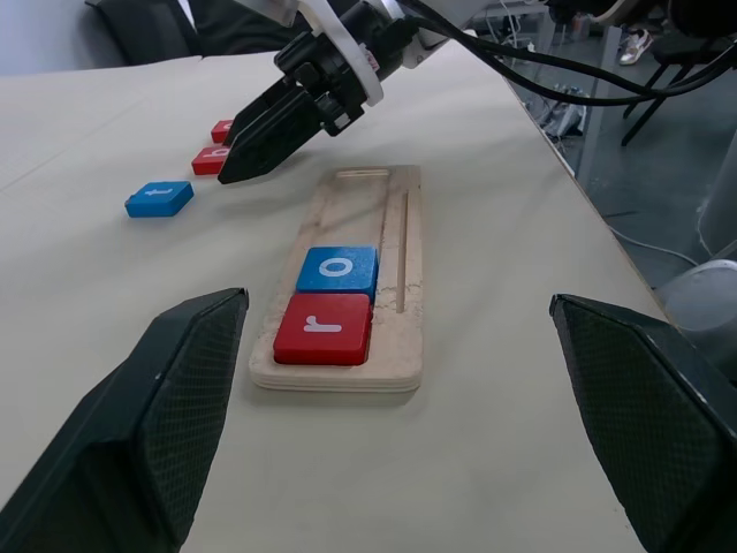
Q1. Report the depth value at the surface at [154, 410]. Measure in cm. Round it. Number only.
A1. 6

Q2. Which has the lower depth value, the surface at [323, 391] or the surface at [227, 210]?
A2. surface at [323, 391]

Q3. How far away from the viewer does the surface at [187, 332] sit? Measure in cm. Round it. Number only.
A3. 7

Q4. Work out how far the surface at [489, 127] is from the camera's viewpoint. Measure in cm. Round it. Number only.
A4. 33

